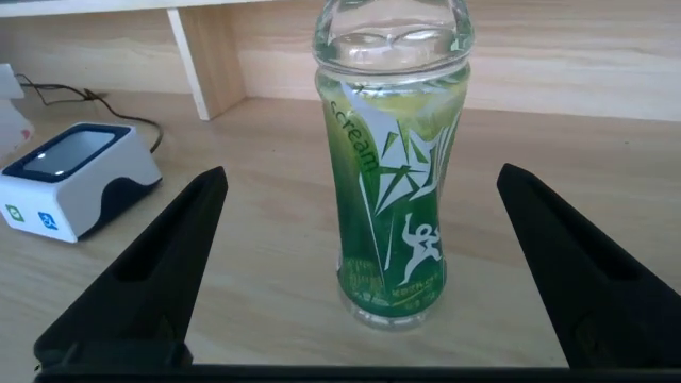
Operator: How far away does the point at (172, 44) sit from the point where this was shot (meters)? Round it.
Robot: Approximately 0.59 m
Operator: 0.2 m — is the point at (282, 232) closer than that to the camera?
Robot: No
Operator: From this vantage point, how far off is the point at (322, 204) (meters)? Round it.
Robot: Approximately 0.32 m
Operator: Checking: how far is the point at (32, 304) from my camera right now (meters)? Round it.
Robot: Approximately 0.26 m
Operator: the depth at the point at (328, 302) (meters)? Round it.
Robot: Approximately 0.24 m
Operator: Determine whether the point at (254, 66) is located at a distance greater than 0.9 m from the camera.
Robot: No
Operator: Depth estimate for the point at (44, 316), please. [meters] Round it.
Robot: Approximately 0.25 m
